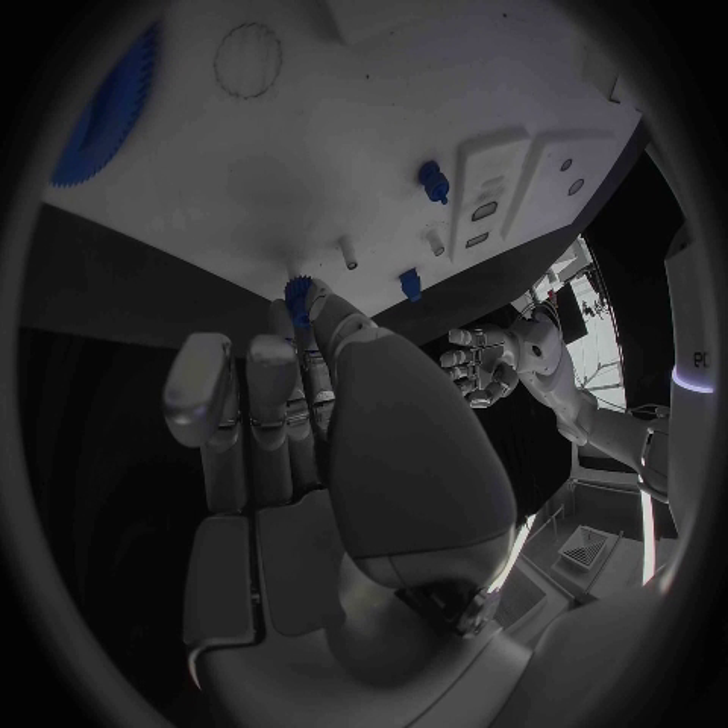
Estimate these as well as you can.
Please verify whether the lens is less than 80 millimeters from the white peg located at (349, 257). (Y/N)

N.

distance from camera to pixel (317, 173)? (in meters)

About 0.083 meters.

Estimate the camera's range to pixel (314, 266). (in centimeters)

About 14.6 centimeters.

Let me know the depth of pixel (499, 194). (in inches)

About 4.4 inches.

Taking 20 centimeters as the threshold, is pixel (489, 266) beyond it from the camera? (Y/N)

Y.

